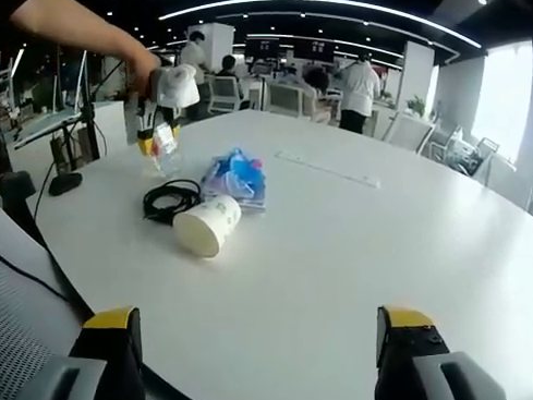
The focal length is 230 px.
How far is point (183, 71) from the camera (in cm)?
28.0
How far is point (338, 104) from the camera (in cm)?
251.3
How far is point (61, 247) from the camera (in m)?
0.284
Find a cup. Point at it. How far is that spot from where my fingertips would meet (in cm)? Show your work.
Where the fingertips would meet: at (275, 306), depth ≈ 12.8 cm
Cup: at (203, 227), depth ≈ 28.5 cm
Forward = object depth − fingertip depth = 28.5 − 12.8 = 15.7 cm
Right of the fingertips ≈ -7.7 cm
Down from the fingertips ≈ -3.6 cm
Distance = √(forward² + right² + down²) = √(15.7² + (-7.7)² + (-3.6)²) = 17.9 cm
